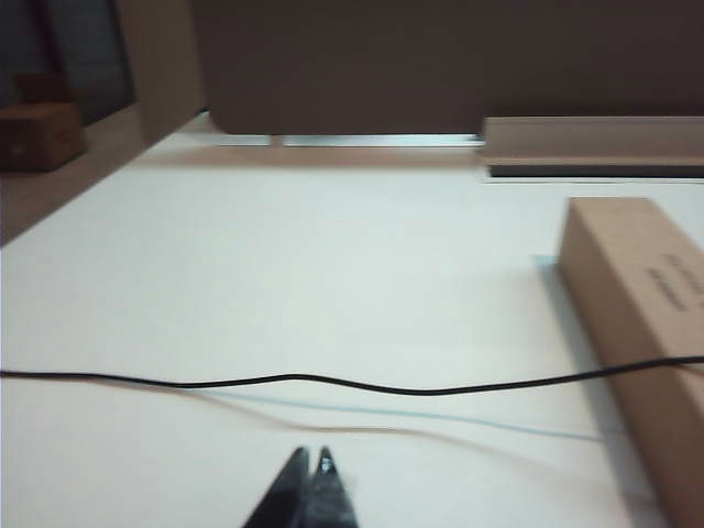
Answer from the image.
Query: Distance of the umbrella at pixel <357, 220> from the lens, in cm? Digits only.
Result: No umbrella in view
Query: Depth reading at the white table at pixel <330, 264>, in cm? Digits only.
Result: 46.7
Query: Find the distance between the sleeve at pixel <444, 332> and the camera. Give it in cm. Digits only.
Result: No sleeve visible
